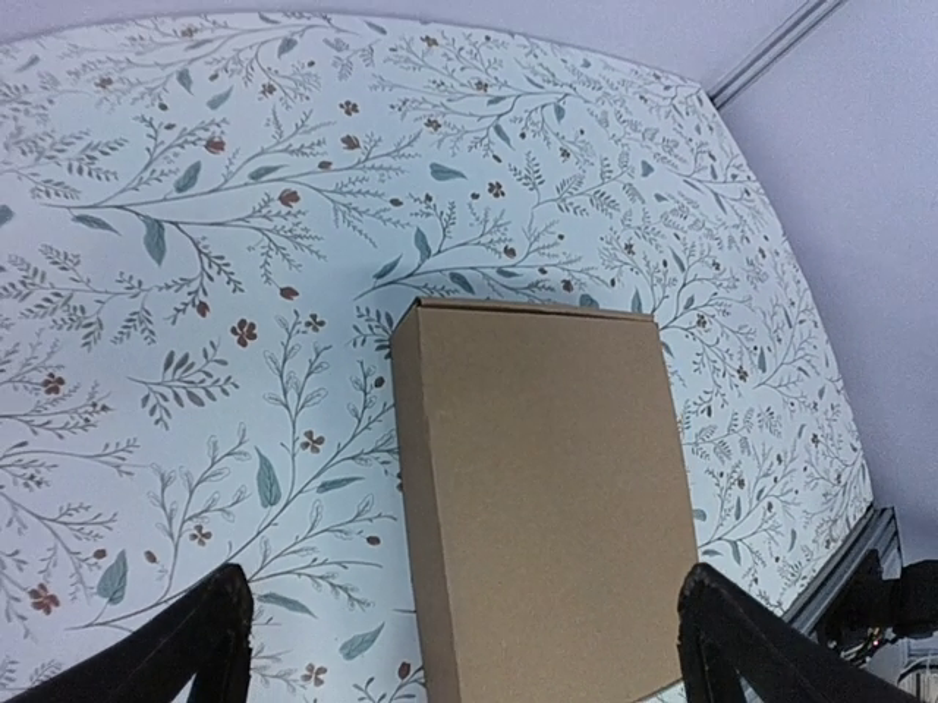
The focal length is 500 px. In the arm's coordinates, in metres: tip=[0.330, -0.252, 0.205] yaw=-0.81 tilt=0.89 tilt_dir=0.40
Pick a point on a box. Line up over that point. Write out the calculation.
Box: at (551, 542)
Going straight down, the gripper lands at: (324, 553)
Error right in the picture ≈ 0.113 m
Error up in the picture ≈ 0.008 m
Picture right, in the arm's axes = (cos(yaw), sin(yaw)) = (cos(-0.81), sin(-0.81)) = (0.689, -0.724)
Picture up, in the arm's axes = (-sin(yaw), cos(yaw)) = (0.724, 0.689)
Move = error right × picture right + error up × picture up = 0.113 × (0.689, -0.724) + 0.008 × (0.724, 0.689) = (0.084, -0.076) m
Target = tip + move = (0.330, -0.252) + (0.084, -0.076) = (0.414, -0.328) m
Length of the move = √(0.084² + (-0.076)²) = 0.113 m
Lined up to begin with (within 0.02 m)? 0.113 ≥ 0.02, so no
